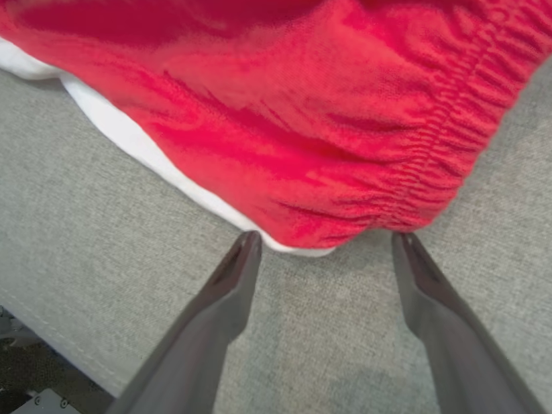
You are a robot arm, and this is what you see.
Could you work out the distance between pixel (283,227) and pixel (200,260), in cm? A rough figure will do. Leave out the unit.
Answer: 3
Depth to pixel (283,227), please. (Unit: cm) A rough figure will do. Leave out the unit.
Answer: 11
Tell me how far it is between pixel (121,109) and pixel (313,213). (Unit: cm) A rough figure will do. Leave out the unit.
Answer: 10
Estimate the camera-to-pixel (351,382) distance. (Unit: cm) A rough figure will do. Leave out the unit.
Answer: 10
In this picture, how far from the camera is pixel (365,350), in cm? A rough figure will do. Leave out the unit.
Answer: 10
